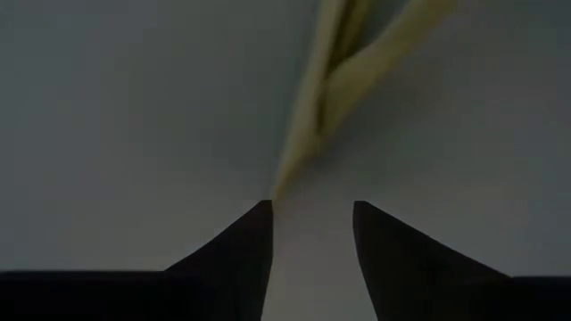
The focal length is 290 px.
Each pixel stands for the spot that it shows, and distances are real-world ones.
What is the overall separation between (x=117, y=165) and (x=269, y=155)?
70 mm

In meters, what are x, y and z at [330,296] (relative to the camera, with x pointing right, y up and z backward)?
(0.022, -0.070, -0.151)

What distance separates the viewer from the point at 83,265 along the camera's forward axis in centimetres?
15.6

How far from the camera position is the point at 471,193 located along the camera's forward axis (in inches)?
4.72

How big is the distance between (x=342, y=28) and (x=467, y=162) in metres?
0.07

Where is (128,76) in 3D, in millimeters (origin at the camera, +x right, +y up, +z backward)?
(-63, 34, -115)

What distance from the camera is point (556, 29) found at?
0.10 meters

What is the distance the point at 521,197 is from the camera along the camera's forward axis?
0.12 meters

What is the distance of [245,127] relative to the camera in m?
0.12

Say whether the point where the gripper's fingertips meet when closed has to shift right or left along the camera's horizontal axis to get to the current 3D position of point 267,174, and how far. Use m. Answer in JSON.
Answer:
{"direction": "left", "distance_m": 0.020}

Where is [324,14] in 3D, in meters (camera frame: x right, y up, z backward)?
(0.013, 0.052, -0.101)

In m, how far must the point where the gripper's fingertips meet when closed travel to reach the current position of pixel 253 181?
0.03

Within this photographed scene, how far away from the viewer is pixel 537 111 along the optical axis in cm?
10.6

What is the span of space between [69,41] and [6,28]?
2.4cm

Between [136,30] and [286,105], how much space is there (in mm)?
63

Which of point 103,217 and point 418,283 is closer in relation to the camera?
point 418,283

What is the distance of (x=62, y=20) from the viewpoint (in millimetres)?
108

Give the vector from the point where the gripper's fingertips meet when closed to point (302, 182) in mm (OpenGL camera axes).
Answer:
(-4, 10, -17)

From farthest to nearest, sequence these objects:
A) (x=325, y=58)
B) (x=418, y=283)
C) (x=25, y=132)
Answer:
1. (x=25, y=132)
2. (x=325, y=58)
3. (x=418, y=283)

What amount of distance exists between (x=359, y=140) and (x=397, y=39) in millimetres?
38

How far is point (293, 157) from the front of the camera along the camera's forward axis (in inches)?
4.74

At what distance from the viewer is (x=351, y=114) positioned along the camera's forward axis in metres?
0.11

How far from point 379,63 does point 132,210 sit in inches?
5.05

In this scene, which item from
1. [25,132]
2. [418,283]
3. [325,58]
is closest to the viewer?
[418,283]

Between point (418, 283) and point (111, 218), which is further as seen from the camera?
point (111, 218)

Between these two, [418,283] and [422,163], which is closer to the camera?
[418,283]

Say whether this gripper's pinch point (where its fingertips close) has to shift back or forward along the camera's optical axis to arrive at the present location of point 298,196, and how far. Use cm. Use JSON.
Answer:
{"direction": "forward", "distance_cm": 2.0}
